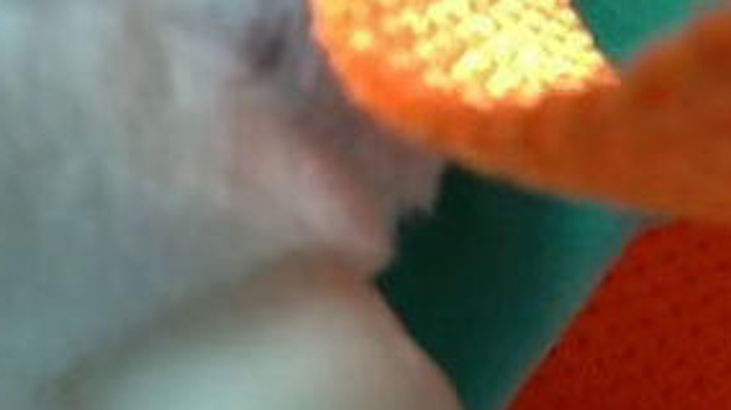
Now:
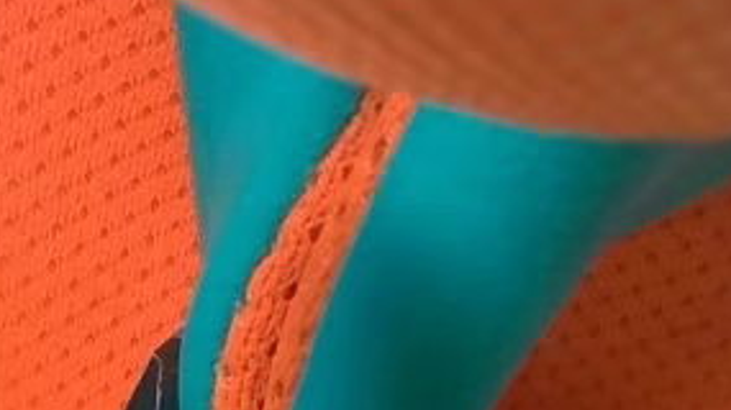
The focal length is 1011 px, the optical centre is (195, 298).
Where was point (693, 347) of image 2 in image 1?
[683, 346]
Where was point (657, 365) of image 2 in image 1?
[647, 365]
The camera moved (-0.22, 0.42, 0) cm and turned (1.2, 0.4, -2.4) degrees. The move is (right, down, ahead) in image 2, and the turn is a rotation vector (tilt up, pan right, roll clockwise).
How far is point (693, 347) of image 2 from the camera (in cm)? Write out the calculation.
Same point in image 1: (683, 346)
Lens distortion: small
With the camera's turn undone = (683, 346) rotated by (-1.2, -0.4, 2.4) degrees = (672, 387)
Shift in y = 387 − 347 = 40 px
Pixels from centre = 387 − 298 = 89 px
Depth = (focal length × move down − pixels from centre × move ahead) ÷ shift = (1011 × 0.42 − 89 × 0) ÷ 40 = (424.62 − 0) ÷ 40 = 424.62 ÷ 40 = 10.6 cm
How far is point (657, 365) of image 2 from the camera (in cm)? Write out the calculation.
Same point in image 1: (647, 365)
Lens distortion: small
With the camera's turn undone = (647, 365) rotated by (-1.2, -0.4, 2.4) degrees = (636, 405)
Shift in y = 405 − 365 = 40 px
Pixels from centre = 405 − 298 = 107 px
Depth = (focal length × move down − pixels from centre × move ahead) ÷ shift = (1011 × 0.42 − 107 × 0) ÷ 40 = (424.62 − 0) ÷ 40 = 424.62 ÷ 40 = 10.6 cm
